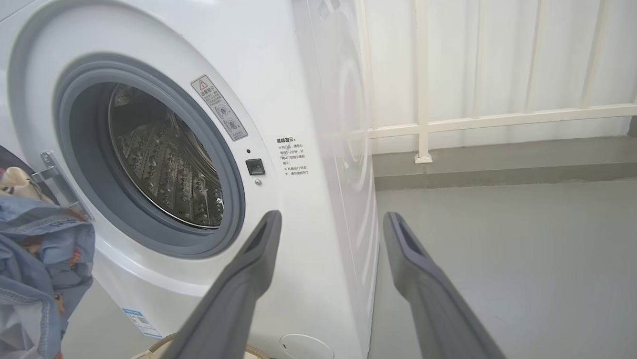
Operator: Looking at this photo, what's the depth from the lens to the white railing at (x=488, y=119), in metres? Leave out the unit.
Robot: 0.932
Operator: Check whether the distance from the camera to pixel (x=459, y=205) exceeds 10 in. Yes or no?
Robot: Yes
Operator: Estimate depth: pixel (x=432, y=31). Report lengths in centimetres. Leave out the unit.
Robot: 87.8
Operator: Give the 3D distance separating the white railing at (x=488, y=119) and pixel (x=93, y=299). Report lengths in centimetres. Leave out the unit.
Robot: 151.6
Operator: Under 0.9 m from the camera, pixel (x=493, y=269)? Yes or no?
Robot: Yes
